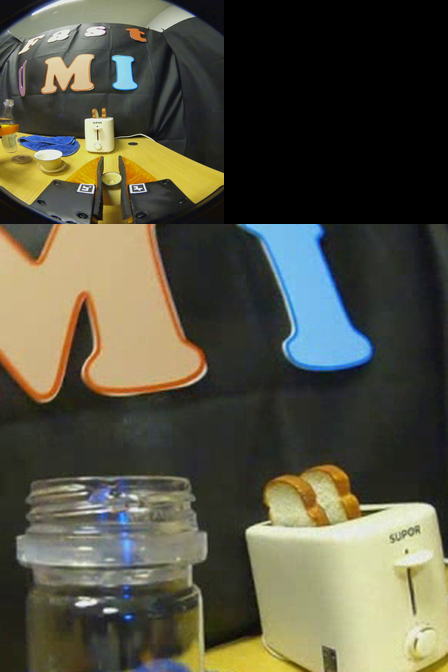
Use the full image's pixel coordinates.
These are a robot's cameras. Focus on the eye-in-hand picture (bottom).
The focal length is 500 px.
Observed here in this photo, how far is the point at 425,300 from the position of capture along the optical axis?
2.739 feet

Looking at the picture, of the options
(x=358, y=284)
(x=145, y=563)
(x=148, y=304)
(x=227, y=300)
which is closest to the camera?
(x=145, y=563)

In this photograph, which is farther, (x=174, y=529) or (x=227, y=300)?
(x=227, y=300)

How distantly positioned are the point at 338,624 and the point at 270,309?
44.8 centimetres

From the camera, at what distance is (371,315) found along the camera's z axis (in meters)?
0.747

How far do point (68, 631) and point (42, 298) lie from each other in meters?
0.469

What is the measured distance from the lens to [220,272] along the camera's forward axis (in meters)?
0.603

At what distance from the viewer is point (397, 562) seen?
38.4cm

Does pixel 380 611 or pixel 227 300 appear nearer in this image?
pixel 380 611

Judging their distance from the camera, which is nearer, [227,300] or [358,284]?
[227,300]

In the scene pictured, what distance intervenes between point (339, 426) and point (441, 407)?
26.2 cm

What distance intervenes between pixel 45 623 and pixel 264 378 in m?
0.549

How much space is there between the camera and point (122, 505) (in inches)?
3.60

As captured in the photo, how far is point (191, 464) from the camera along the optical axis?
1.790 feet

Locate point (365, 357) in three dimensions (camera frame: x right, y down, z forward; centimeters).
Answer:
(21.4, -15.6, 70.6)

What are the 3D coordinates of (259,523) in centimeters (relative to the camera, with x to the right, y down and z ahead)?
(4.4, 10.0, 58.0)

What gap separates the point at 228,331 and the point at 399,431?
0.322 m

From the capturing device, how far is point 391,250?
81.9 centimetres

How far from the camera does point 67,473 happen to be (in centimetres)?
47.5

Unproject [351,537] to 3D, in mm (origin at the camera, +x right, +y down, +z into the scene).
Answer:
(106, 79, 388)

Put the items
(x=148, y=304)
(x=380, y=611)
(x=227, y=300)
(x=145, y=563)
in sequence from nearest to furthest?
(x=145, y=563) < (x=380, y=611) < (x=148, y=304) < (x=227, y=300)

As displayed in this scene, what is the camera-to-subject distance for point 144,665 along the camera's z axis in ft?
0.277

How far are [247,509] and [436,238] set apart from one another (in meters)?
0.837
